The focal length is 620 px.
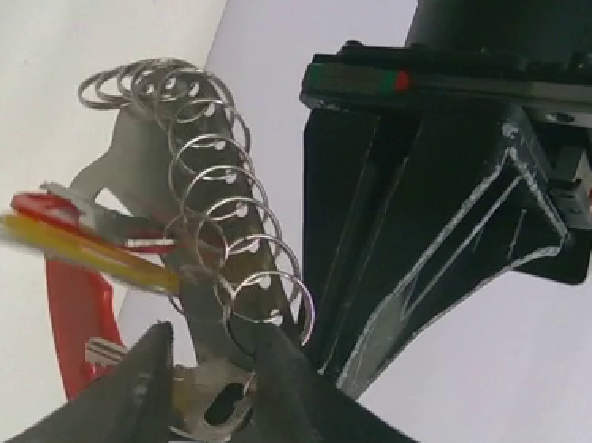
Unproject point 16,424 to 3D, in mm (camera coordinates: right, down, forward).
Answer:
(-287, 210, 595)

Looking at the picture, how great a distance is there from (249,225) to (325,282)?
27mm

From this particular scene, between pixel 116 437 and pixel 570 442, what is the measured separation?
32.16 inches

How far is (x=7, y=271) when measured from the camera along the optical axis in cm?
49.5

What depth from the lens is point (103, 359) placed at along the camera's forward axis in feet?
0.489

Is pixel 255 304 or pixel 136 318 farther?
pixel 136 318

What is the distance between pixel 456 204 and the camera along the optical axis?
15.3cm

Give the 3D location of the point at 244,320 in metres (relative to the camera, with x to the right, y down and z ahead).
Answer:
(-0.012, 0.024, 0.145)

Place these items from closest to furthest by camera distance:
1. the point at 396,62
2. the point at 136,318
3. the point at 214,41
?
the point at 396,62 < the point at 136,318 < the point at 214,41

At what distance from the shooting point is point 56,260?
0.507 ft

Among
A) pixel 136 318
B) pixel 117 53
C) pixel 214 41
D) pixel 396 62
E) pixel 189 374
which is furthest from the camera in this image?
pixel 214 41

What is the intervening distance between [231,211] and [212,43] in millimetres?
747

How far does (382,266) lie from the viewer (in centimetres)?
15.6

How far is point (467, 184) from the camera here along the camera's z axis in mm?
153

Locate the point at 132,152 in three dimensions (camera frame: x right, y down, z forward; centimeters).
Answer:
(-4.3, -1.8, 16.0)

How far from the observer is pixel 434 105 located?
160mm

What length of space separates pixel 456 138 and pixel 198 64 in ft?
2.334

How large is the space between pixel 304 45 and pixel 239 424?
75.9 centimetres

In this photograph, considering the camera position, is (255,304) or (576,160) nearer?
(255,304)

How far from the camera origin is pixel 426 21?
196 millimetres

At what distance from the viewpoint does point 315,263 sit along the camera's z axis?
16.5cm

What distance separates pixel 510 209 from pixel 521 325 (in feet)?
2.099

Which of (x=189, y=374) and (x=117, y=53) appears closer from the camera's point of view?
(x=189, y=374)
